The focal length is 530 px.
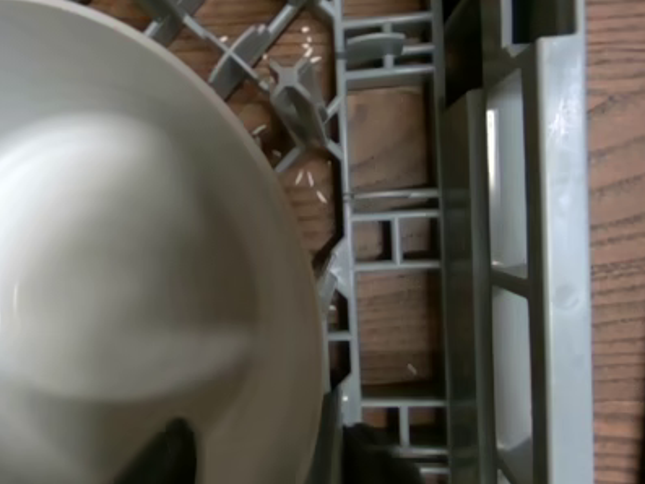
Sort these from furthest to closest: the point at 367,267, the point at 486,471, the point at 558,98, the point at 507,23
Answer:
1. the point at 367,267
2. the point at 486,471
3. the point at 507,23
4. the point at 558,98

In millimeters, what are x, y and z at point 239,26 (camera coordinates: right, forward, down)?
(-35, 219, -89)

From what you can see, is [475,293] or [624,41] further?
[624,41]

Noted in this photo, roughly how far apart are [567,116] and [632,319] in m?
0.135

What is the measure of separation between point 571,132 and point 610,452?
0.530 feet

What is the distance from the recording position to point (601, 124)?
215mm

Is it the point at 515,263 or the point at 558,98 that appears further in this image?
the point at 515,263

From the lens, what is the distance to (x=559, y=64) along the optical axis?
0.378 feet

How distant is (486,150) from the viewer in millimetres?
150

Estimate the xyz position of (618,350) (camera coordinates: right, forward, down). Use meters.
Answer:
(0.116, 0.217, 0.043)

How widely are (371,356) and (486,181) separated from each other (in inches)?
3.77

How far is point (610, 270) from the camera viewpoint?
21.7cm

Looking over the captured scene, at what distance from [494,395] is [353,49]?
0.438ft

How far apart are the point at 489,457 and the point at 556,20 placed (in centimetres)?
11.9

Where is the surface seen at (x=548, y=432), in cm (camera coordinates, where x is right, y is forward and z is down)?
(4.9, 11.8, 4.2)

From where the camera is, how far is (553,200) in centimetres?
11.7

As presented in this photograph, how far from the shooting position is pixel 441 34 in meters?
0.200

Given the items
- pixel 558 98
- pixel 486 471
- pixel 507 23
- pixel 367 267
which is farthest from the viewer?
pixel 367 267

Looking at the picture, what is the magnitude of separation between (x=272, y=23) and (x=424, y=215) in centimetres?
9.8

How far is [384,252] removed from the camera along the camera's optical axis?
21.7 cm

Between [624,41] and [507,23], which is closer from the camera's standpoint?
[507,23]

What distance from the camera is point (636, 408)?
0.714ft

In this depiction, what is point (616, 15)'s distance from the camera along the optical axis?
8.40 inches
